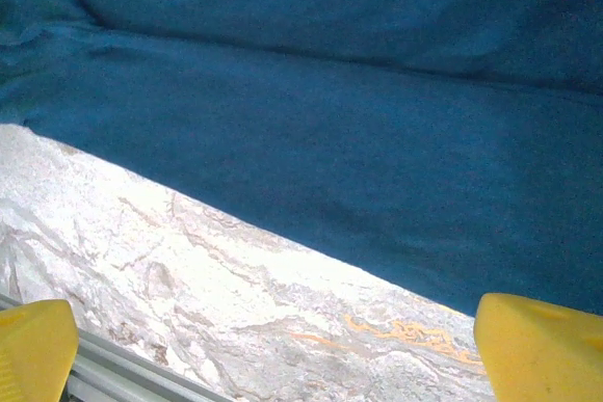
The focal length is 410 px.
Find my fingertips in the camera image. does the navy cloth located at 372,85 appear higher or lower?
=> higher
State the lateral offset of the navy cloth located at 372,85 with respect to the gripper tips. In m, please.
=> right by 0.046 m
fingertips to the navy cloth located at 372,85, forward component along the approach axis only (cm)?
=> 11.7 cm
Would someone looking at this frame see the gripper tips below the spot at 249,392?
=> no
